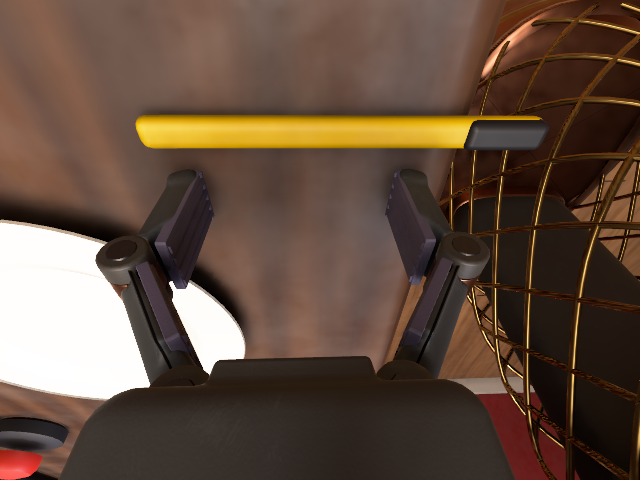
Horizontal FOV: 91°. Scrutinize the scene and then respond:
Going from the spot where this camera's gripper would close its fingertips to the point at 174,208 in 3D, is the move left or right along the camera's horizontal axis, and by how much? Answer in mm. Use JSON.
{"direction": "left", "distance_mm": 43}

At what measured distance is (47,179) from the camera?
0.429 ft

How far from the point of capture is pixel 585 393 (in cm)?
45.5

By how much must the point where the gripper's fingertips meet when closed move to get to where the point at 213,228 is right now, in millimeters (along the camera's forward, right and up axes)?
(17, -43, -11)

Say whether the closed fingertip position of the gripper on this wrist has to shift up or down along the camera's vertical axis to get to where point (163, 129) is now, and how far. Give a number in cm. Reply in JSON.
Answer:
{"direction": "up", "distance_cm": 2.2}

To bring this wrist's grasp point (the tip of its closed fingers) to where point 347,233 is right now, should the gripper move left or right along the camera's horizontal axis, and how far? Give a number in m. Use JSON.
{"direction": "right", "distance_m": 0.023}

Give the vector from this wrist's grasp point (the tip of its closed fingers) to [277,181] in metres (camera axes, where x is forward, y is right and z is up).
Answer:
(0.000, -0.010, 0.009)

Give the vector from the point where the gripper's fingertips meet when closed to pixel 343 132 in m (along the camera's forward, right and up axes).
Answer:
(-0.022, 0.017, 0.022)

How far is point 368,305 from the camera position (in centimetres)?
20.3

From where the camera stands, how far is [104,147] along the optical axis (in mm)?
122

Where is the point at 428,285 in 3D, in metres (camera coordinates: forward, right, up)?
(0.088, 0.031, -0.013)

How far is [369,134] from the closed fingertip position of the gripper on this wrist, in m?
0.04

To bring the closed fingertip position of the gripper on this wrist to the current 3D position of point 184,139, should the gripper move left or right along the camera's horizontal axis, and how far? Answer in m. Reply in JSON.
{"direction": "left", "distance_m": 0.040}

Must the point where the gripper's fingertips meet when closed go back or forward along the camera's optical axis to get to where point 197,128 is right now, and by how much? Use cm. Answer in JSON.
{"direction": "back", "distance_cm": 2.5}

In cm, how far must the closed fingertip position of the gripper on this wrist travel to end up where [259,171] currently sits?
2.1

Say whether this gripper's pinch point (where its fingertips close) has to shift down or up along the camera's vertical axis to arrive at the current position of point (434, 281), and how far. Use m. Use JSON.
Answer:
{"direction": "down", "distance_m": 0.029}

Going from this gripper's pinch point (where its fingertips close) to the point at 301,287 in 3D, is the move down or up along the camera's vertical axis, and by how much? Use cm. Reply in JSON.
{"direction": "down", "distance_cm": 4.5}

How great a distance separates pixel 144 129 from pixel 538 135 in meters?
0.14
